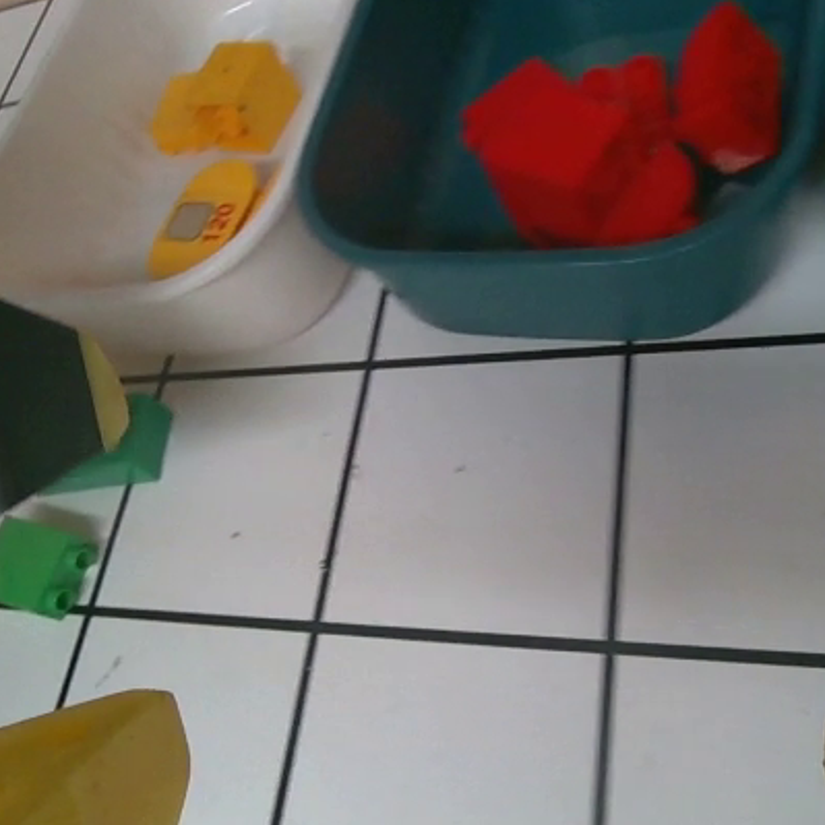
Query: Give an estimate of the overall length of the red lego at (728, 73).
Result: 5.7 cm.
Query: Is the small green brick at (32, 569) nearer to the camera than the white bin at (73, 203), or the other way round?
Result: The small green brick.
